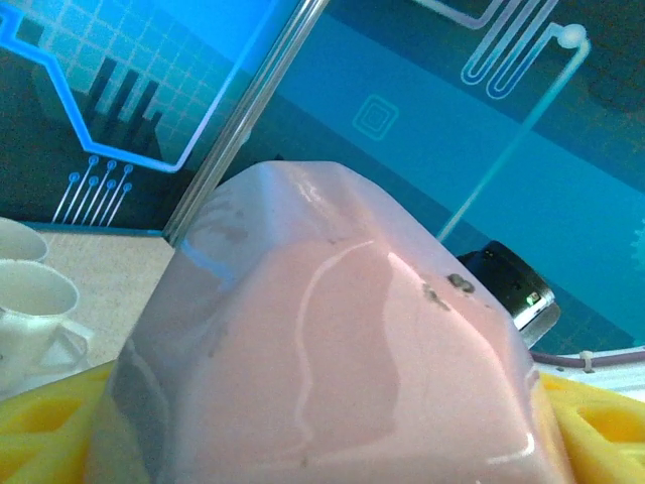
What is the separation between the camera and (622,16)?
0.622 m

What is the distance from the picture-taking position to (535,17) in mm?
668

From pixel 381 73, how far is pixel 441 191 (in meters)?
0.266

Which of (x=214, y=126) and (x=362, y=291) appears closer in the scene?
(x=362, y=291)

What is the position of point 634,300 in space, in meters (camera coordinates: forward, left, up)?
(0.613, -0.493, -0.094)

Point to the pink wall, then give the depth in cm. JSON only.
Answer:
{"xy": [343, 344], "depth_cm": 5.7}

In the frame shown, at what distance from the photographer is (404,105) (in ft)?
2.480

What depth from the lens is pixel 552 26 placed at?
0.658 m

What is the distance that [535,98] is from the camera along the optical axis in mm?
668

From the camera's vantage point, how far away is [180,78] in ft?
2.334

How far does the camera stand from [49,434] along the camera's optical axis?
0.061 metres

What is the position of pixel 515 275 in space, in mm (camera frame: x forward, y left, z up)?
(248, -123, -22)

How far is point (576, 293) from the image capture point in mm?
643

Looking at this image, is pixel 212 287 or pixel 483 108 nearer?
pixel 212 287

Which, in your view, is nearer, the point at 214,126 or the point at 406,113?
the point at 406,113

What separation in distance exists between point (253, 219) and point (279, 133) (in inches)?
32.19

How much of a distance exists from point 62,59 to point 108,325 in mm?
379
